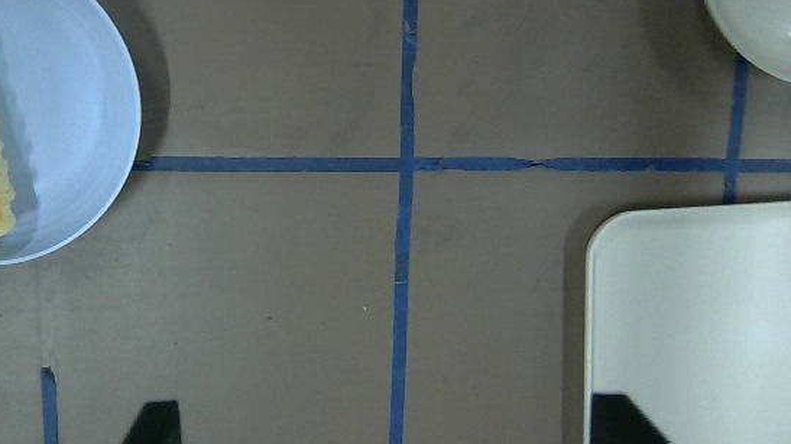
In the pointing direction, the distance still to close between the jaws and the plate at pixel [54, 52] is 287 mm.
Aiming the tool tip at the plate at pixel [54, 52] without moving forward requires 192 mm left and 102 mm up.
